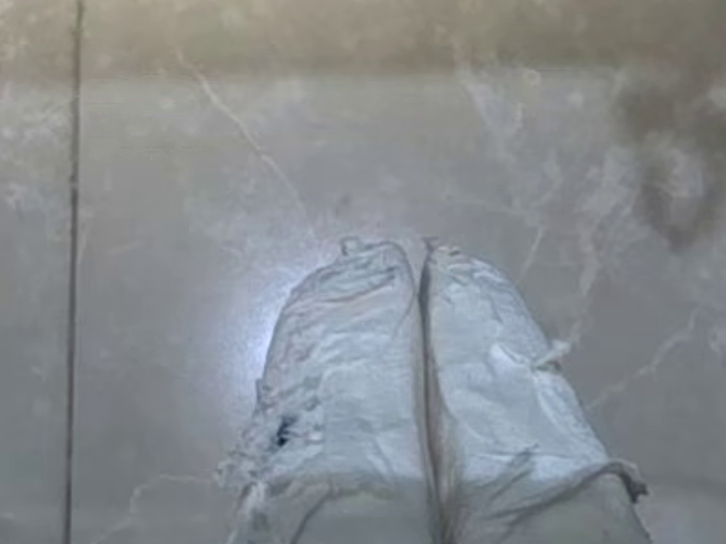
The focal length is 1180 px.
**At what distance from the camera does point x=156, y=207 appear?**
~744 mm

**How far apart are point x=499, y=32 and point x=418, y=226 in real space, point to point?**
~134 mm

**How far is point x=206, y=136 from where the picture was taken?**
~754 mm

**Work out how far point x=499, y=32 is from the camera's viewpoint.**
~769 mm

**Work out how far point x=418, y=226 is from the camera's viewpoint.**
~758 mm

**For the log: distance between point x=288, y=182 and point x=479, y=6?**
~167 mm

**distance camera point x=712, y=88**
~761 mm

